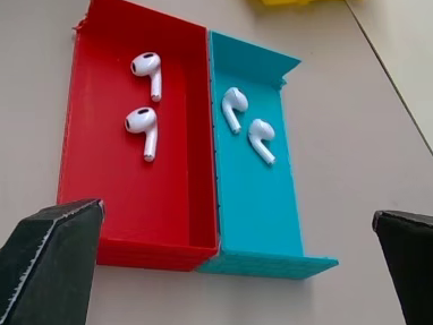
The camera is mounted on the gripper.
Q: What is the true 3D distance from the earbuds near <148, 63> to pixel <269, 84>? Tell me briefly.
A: The direct distance between the earbuds near <148, 63> and pixel <269, 84> works out to 96 millimeters.
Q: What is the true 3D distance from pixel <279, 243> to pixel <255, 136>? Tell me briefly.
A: The direct distance between pixel <279, 243> and pixel <255, 136> works out to 72 millimeters.
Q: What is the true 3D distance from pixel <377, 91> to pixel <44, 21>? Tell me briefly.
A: The direct distance between pixel <377, 91> and pixel <44, 21> works out to 270 millimeters.
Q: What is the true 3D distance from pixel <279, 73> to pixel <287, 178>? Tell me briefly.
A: The direct distance between pixel <279, 73> and pixel <287, 178> works out to 78 millimeters.
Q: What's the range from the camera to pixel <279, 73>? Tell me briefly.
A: Along the camera's viewing axis, pixel <279, 73> is 323 millimeters out.
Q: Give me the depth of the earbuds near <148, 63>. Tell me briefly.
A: The camera sees the earbuds near <148, 63> at a depth of 276 millimeters.
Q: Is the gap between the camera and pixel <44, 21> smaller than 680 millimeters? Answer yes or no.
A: Yes.
